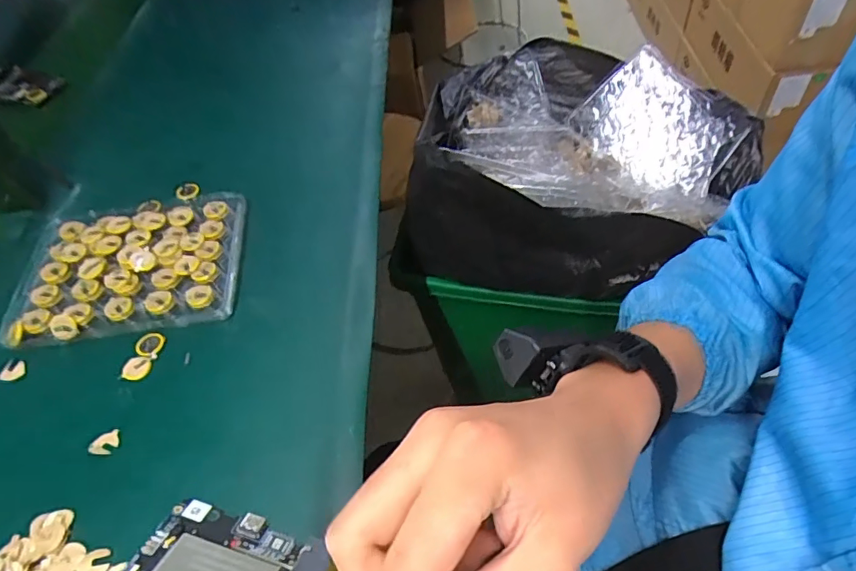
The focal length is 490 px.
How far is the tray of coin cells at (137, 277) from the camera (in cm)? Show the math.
Edge pixels: (18, 285), (243, 249)
Actual size ≈ 19.4 cm
Size in the image = √((243 - 18)² + (285 - 249)²) = 228 px
Depth = focal length × actual size / size in the image = 490 × 19.4 / 228 = 41.7 cm
